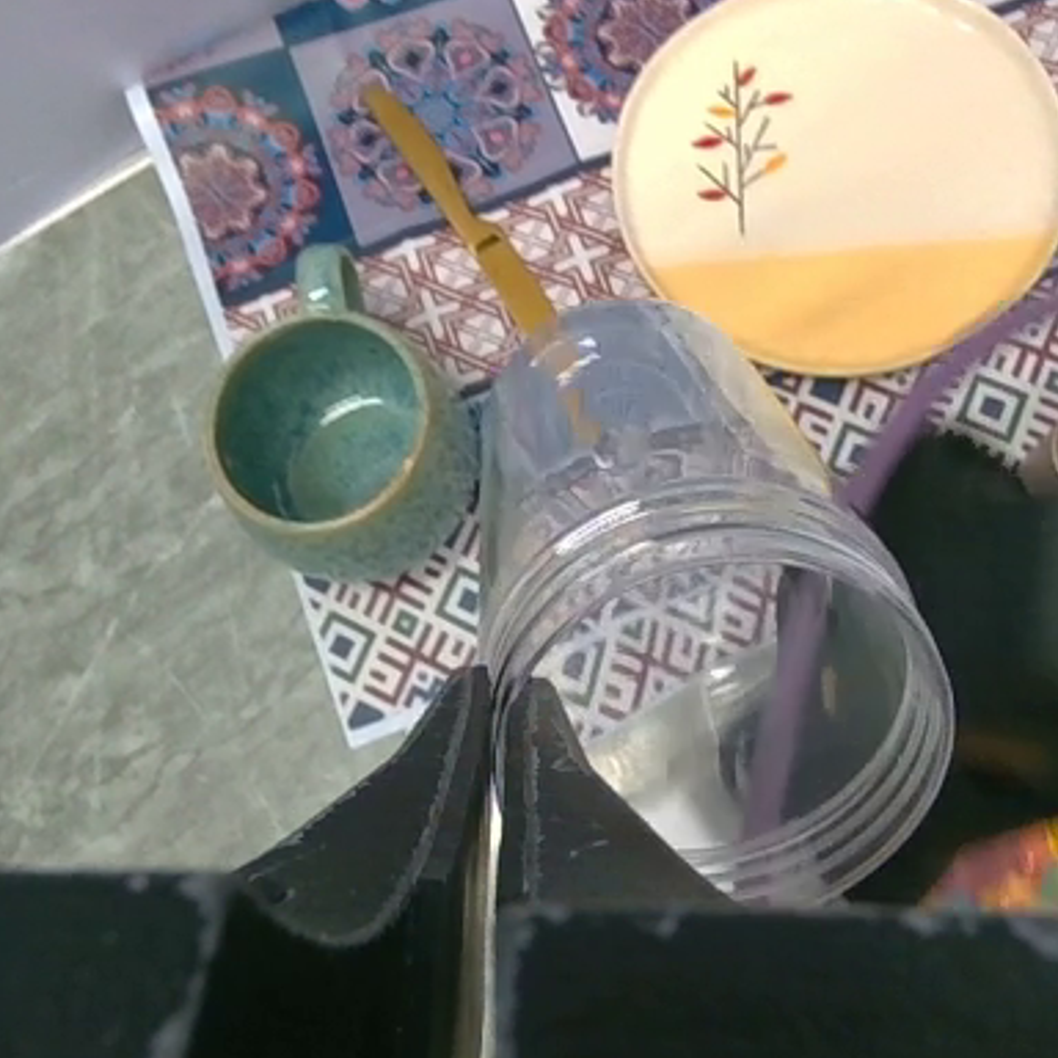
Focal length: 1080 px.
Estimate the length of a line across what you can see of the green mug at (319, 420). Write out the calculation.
True size ≈ 11.2 cm
Opposite edges: (257, 339), (425, 558)
Apparent size = sqrt((425 - 257)^2 + (558 - 339)^2) = 276 px
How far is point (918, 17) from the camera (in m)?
0.509
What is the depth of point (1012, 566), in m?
0.185
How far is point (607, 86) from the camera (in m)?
0.530
